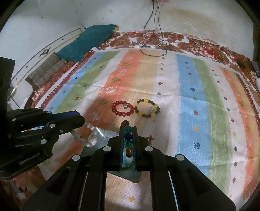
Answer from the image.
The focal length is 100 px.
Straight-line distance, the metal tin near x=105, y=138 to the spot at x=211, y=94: 438 millimetres.
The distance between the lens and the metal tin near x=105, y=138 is 255 millimetres.
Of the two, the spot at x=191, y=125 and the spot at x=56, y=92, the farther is the spot at x=56, y=92.
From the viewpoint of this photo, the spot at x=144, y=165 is 66 millimetres away.
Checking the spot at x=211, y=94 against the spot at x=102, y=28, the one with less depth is the spot at x=211, y=94.
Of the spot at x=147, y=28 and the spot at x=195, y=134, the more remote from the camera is the spot at x=147, y=28.
